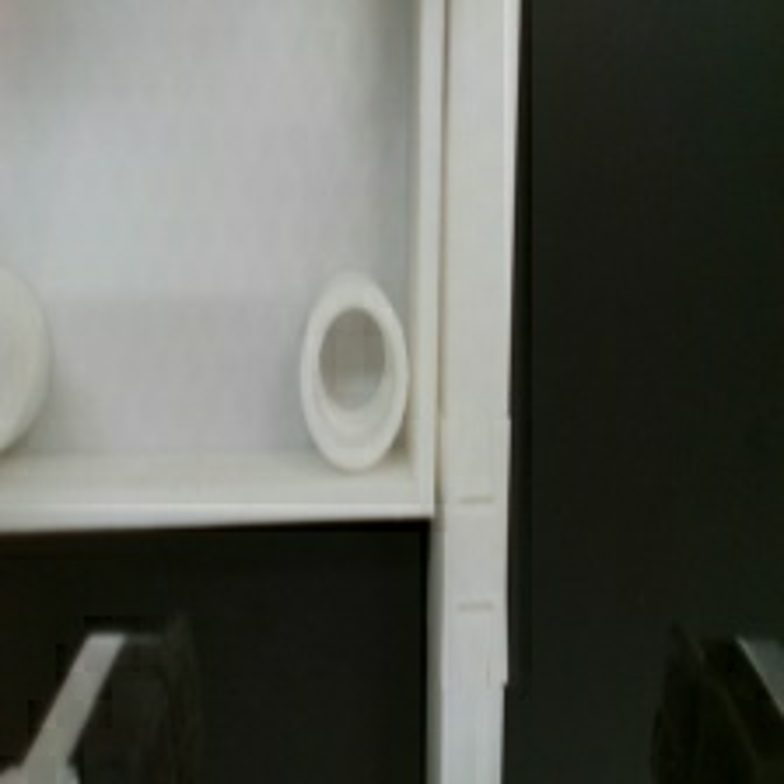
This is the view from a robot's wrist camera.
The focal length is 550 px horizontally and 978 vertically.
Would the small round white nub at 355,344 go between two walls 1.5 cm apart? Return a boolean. False
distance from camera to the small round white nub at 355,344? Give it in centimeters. 19.0 cm
